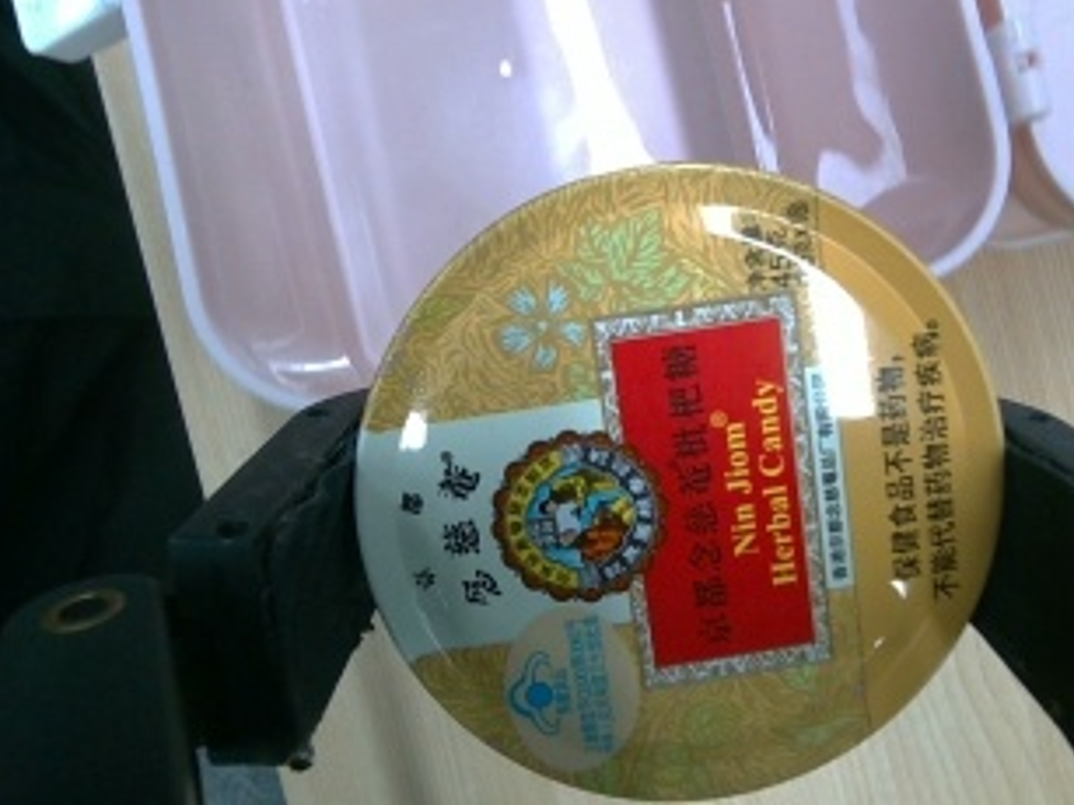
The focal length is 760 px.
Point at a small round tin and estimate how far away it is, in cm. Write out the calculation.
Location: (676, 463)
Opposite edges: (358, 481), (998, 481)
Size in the image = 998 - 358 = 640 px
True size ≈ 6.7 cm
Distance from the camera = focal length × true size / size in the image = 760 × 6.7 / 640 = 8.0 cm
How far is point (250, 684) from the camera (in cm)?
6.6
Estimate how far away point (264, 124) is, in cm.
24.8
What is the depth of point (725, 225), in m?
0.07
